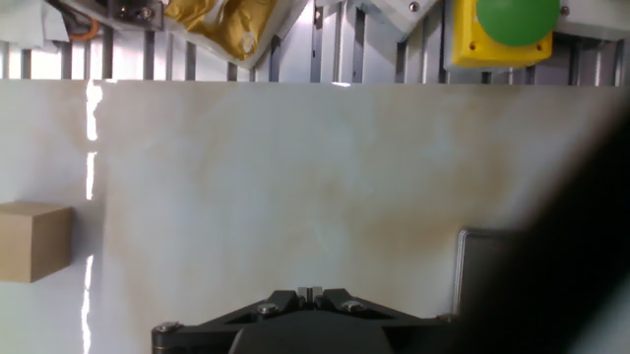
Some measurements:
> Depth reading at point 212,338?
It's roughly 119 millimetres from the lens.
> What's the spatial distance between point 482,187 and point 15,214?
About 416 millimetres, straight-line.
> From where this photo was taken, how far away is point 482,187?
About 422 millimetres from the camera.
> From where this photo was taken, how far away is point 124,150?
430 millimetres, roughly.
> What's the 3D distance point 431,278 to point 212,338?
I get 342 millimetres.
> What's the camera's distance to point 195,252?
The depth is 433 millimetres.
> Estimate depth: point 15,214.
Maybe 378 millimetres.
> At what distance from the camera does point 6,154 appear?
Maybe 433 millimetres.
